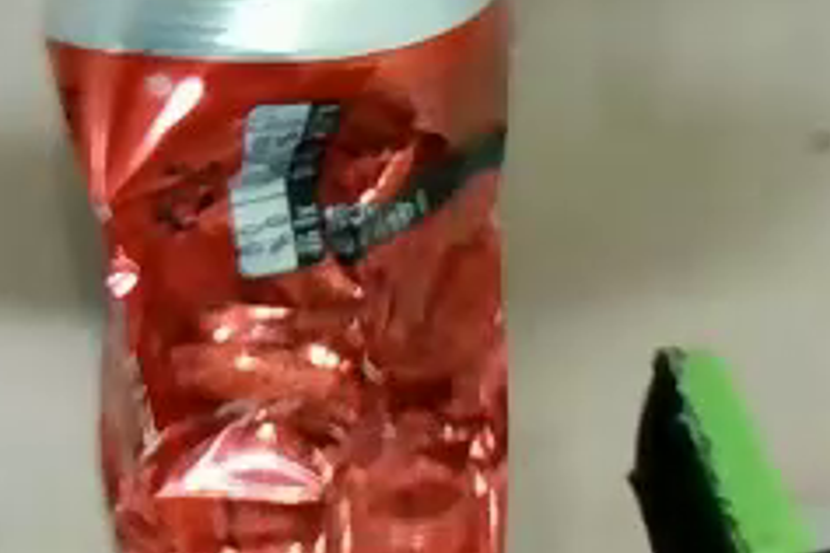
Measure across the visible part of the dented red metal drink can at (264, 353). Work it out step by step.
True size ≈ 4.6 cm
Edge pixels: (103, 353), (506, 353)
Size in the image = 506 - 103 = 403 px
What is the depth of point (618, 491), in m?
0.19
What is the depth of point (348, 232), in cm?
12.7
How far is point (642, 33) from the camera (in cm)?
16.3
